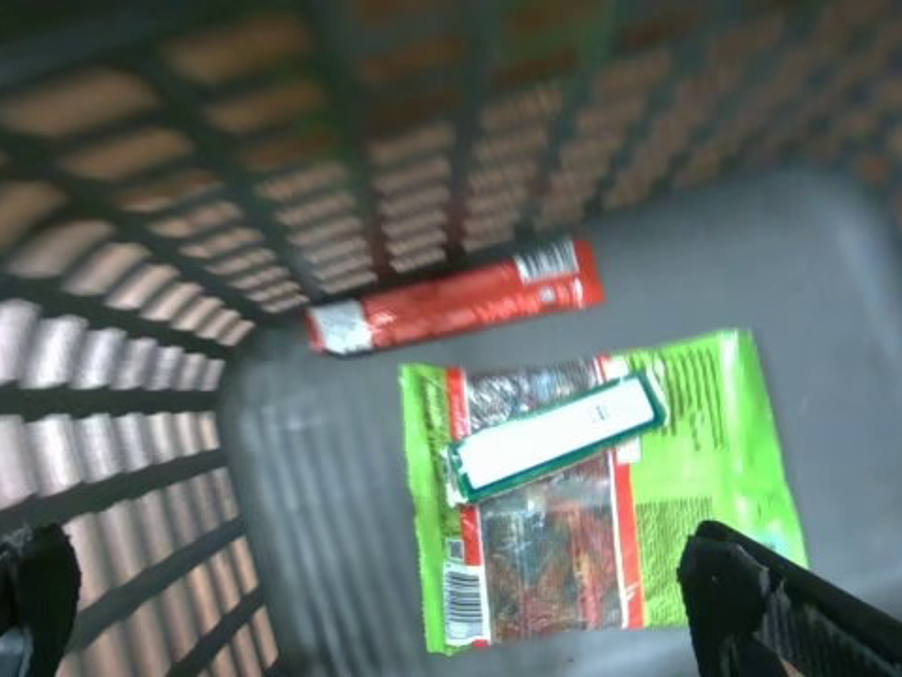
The distance from the fingertips to the green snack bag at column 551, row 557 is 8.9 in.
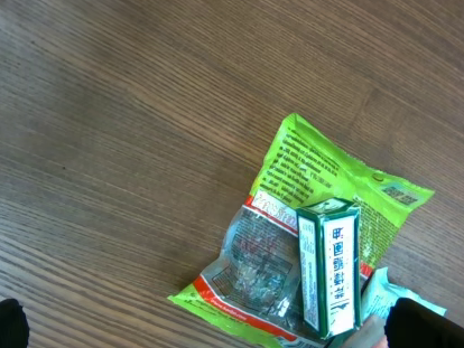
The distance from the fingertips to the green snack bag at column 244, row 294 is 6.4 in.
